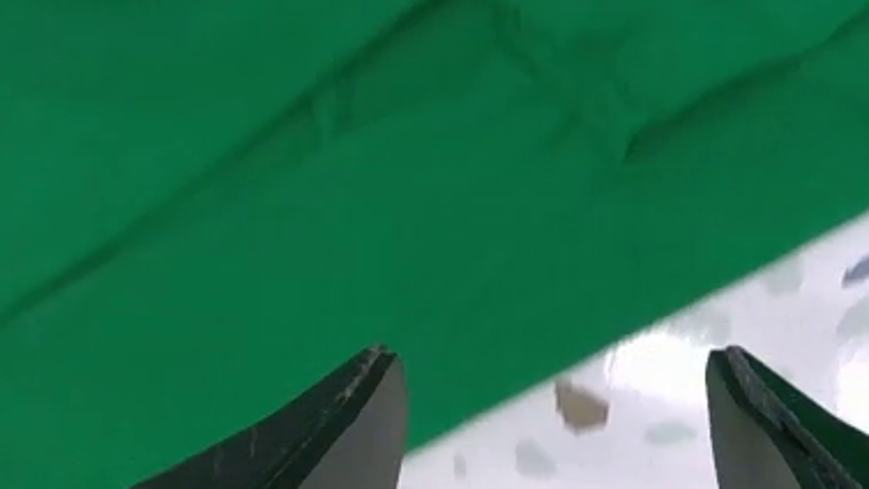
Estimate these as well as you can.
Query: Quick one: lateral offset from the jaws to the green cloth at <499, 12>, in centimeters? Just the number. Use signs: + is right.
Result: -1.7
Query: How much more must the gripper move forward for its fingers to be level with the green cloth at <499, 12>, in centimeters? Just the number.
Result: 14.6
